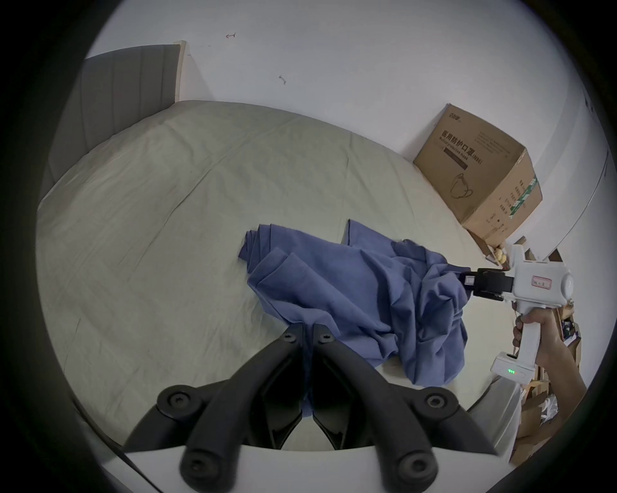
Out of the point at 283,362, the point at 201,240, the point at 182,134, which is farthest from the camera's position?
the point at 182,134

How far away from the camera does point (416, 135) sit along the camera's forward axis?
854 millimetres

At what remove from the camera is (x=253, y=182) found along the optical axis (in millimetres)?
310

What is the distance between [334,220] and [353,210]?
0.209 feet

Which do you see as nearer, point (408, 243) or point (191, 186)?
point (191, 186)

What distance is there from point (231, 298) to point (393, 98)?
3.718 ft

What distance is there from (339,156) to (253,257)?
0.457 meters

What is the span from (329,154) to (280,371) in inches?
21.89

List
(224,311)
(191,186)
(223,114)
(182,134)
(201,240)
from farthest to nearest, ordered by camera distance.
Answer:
1. (223,114)
2. (182,134)
3. (191,186)
4. (201,240)
5. (224,311)

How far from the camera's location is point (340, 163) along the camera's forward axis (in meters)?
0.481

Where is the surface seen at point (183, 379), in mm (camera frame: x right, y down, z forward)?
(-118, 125, 114)

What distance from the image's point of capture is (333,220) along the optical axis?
1.028 feet

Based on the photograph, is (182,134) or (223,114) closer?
(182,134)

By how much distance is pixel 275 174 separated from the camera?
34.6 cm

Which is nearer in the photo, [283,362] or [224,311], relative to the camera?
[283,362]

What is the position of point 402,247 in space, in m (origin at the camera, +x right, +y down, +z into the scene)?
(0.172, 0.000, 0.307)

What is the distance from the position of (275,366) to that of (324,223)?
0.254 meters

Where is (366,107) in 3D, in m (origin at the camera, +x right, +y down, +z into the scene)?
(0.309, -0.746, 0.756)

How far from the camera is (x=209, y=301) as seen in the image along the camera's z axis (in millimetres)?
172

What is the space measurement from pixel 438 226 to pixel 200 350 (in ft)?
2.112

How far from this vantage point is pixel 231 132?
42.5 cm

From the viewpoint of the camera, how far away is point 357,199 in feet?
1.262

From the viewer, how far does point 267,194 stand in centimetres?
30.2
